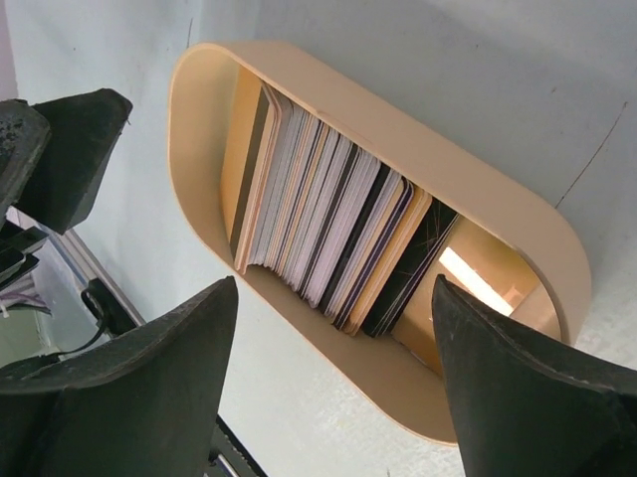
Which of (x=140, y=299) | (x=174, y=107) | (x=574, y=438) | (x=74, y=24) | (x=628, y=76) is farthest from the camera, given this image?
(x=140, y=299)

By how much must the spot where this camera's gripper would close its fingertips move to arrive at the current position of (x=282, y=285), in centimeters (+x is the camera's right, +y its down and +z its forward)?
(-2.2, 0.5, 5.6)

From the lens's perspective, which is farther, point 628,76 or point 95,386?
point 628,76

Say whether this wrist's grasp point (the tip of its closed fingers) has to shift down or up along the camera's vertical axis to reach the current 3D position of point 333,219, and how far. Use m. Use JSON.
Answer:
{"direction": "up", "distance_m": 0.024}

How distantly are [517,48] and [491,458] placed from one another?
0.119m

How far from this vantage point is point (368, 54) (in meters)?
0.168

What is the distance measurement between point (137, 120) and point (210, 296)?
0.233 m

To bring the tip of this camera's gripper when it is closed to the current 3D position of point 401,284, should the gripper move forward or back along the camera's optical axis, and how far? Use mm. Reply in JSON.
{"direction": "forward", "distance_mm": 22}

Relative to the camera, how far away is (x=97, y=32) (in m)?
0.300

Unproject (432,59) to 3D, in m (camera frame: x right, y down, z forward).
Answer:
(0.041, -0.065, 0.152)

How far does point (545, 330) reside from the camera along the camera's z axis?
0.137 meters

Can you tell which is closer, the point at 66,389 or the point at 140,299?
the point at 66,389

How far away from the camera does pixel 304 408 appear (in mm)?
308

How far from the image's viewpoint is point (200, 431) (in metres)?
0.110

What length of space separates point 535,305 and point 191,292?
279 millimetres

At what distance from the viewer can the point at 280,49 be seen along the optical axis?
0.174 meters

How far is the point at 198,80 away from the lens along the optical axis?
18.9cm

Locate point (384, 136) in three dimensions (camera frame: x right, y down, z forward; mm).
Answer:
(22, -33, 138)

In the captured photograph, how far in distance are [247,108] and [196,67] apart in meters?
0.027

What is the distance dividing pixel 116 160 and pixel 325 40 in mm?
245

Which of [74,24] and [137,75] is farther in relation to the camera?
[74,24]

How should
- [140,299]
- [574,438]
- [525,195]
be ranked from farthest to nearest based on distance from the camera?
[140,299]
[525,195]
[574,438]

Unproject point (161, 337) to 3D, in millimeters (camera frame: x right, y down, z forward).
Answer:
(-34, 21, 93)

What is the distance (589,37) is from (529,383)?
0.104 metres

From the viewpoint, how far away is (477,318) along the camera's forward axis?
10.3 cm

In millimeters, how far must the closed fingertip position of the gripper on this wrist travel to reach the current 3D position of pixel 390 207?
34

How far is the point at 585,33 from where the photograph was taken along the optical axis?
0.391 ft
